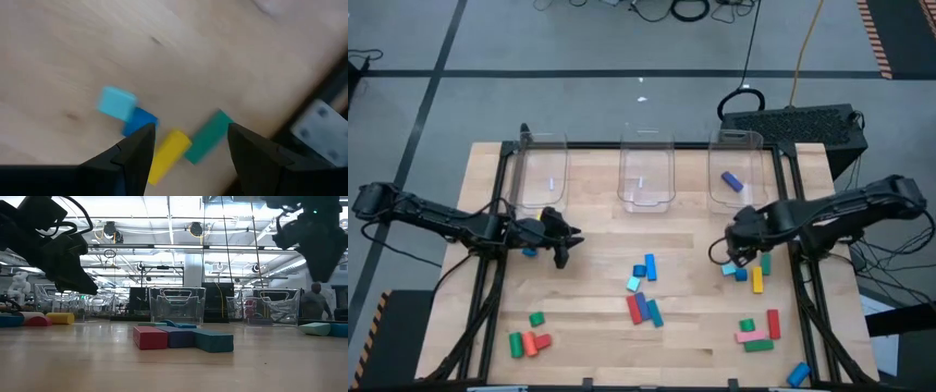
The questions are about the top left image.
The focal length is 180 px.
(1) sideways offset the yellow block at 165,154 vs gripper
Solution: left: 23 mm
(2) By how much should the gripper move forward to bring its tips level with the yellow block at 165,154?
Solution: approx. 85 mm
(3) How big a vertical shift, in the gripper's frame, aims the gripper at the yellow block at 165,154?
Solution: down: 84 mm
